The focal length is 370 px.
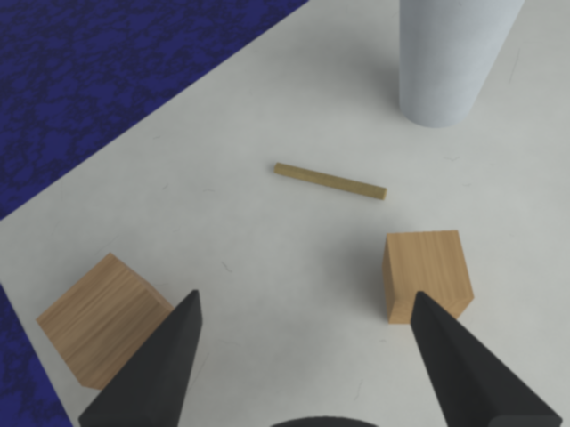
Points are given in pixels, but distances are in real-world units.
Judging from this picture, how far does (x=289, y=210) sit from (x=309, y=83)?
122 mm

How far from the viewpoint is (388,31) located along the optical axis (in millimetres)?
321

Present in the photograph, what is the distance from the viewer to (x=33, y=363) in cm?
118.9

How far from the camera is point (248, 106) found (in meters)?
0.299

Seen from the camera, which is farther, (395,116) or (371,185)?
(395,116)

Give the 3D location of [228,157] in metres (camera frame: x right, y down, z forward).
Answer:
(-0.042, -0.042, 0.274)

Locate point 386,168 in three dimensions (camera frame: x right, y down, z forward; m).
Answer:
(0.067, -0.030, 0.246)

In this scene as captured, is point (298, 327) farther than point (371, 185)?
No

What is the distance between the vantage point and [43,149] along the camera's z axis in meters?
1.732

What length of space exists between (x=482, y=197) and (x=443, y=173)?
2.7cm

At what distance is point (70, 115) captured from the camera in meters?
1.838

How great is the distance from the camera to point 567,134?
23.8 cm

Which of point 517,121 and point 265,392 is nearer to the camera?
point 265,392

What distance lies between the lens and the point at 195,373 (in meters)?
0.196

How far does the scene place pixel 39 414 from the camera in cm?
110.1

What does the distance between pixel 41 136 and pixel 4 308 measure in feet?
2.843

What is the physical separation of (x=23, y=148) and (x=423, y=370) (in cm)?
208.6
